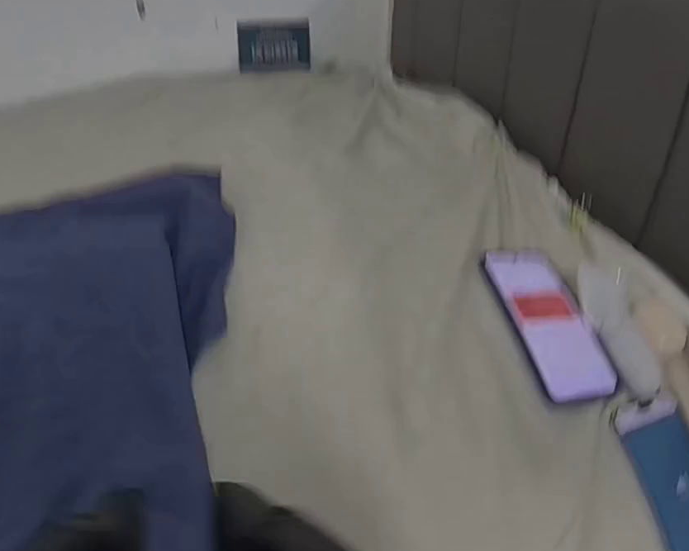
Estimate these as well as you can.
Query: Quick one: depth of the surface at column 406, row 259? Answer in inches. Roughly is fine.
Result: Around 17 inches.
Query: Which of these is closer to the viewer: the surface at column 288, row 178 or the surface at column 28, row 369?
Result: The surface at column 28, row 369.
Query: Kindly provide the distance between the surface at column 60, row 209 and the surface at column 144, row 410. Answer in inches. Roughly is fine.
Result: Around 11 inches.
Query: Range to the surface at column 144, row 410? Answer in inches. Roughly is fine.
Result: Around 11 inches.
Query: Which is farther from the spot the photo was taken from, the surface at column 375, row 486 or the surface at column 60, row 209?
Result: The surface at column 60, row 209.
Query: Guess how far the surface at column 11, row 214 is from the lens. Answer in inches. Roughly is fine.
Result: Around 16 inches.
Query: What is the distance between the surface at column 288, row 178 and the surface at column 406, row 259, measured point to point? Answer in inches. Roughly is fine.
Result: Around 7 inches.
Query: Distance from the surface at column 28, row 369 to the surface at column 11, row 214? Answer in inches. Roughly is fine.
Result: Around 9 inches.
